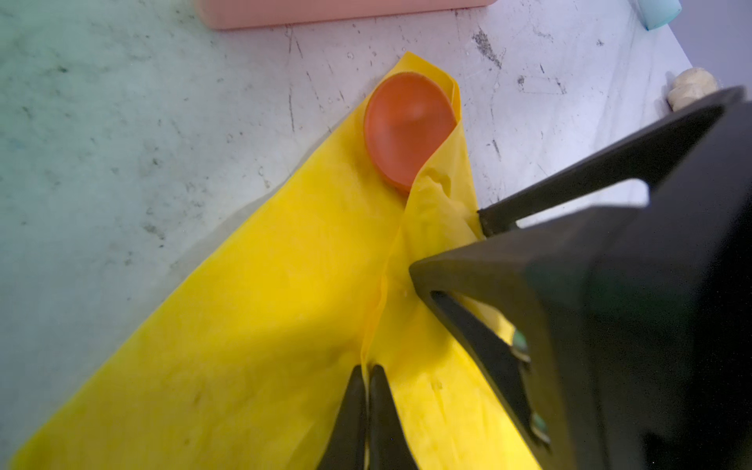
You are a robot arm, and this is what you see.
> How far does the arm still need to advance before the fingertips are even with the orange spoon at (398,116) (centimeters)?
6.1 centimeters
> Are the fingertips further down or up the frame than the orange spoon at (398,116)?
Down
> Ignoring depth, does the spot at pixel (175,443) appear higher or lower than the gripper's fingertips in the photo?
Lower
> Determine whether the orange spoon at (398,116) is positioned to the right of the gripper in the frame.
Yes
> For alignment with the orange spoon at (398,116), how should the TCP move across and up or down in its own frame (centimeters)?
1.4 centimeters right, 7.8 centimeters up
